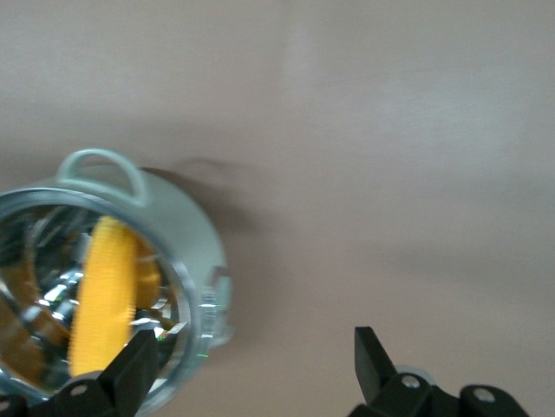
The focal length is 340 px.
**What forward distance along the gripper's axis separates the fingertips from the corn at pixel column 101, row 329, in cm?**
15.3 cm

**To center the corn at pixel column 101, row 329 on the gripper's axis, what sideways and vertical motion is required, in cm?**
16.1 cm to the left; 7.5 cm down

